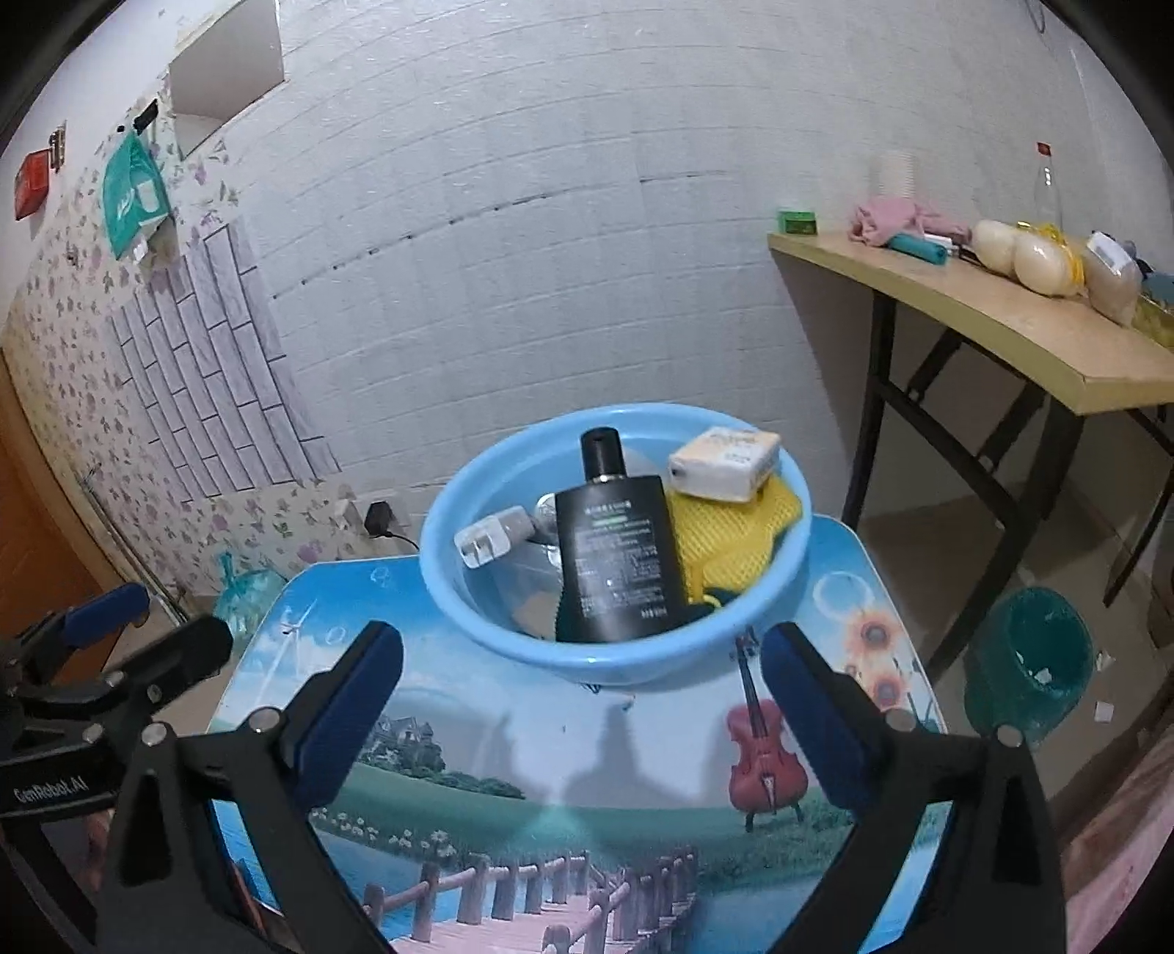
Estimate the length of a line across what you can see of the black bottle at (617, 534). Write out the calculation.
True size ~ 6.0 cm
Edge pixels: (559, 535), (673, 534)
Size in pixels = sqrt((673 - 559)**2 + (535 - 534)**2) = 114 px
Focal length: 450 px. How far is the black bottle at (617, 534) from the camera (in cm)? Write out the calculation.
Depth = focal length * true size / size in pixels = 450 * 6.0 / 114 = 23.7 cm
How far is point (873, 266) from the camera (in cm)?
34.7
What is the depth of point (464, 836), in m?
0.202
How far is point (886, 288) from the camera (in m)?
0.337
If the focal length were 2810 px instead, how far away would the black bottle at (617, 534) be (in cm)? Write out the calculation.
Depth = focal length * true size / size in pixels = 2810 * 6.0 / 114 = 147.9 cm
